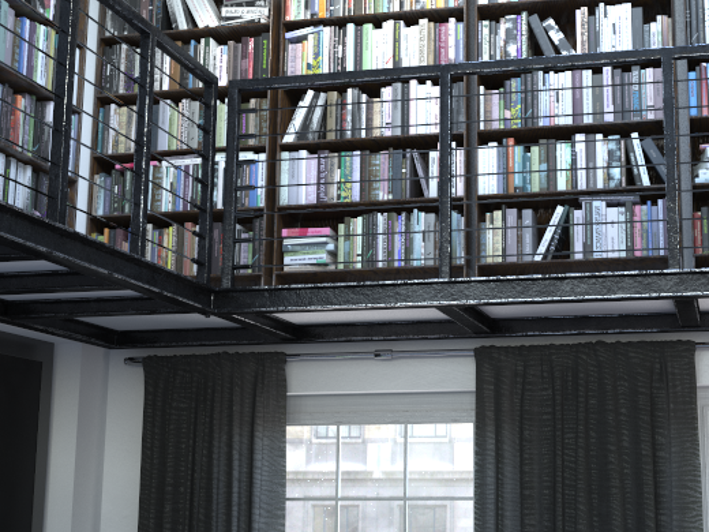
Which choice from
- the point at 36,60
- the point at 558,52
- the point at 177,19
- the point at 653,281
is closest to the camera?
the point at 653,281

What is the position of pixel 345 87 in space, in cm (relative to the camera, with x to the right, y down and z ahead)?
(-4, -81, 552)

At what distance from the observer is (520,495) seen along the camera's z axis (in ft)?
16.5

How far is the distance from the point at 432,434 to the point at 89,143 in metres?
2.06

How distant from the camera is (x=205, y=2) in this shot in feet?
18.7

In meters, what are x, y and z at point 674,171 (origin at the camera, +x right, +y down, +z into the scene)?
(1.14, -0.34, 4.22)

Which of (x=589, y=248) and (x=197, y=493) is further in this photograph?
(x=197, y=493)

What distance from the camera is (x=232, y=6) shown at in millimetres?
5664

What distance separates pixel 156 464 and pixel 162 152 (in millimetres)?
1400

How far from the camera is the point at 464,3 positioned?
17.3 feet

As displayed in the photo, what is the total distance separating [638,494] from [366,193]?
1729mm

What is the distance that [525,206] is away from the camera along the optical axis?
5252mm

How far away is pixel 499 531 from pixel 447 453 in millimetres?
511

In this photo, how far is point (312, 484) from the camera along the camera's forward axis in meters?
5.54

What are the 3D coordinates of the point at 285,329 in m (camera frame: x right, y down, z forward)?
(-0.30, 0.28, 5.40)

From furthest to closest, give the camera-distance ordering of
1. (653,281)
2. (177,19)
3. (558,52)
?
(177,19) → (558,52) → (653,281)

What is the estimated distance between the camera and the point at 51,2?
16.2 feet

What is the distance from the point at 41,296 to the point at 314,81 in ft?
4.39

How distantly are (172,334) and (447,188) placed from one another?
1.79 metres

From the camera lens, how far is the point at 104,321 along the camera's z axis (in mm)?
5438

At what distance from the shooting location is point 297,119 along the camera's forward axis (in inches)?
214

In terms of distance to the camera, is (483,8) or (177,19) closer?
(483,8)

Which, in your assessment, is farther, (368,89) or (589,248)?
(368,89)
